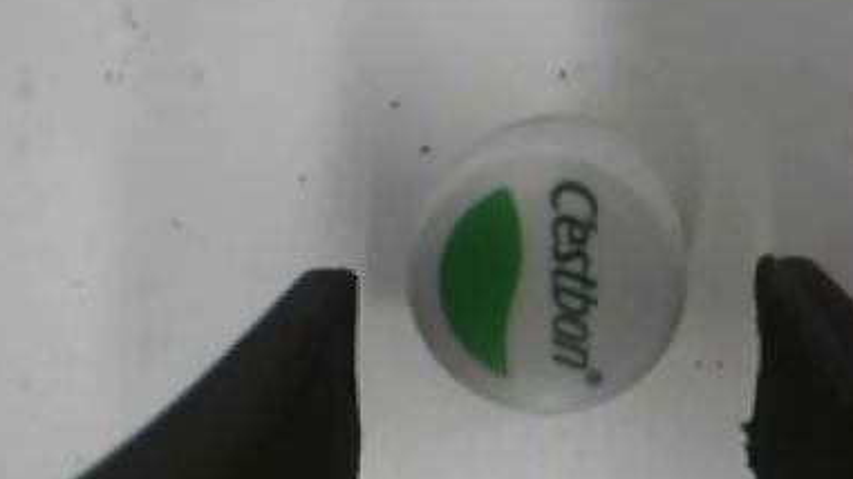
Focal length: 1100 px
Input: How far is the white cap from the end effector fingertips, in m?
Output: 0.015 m
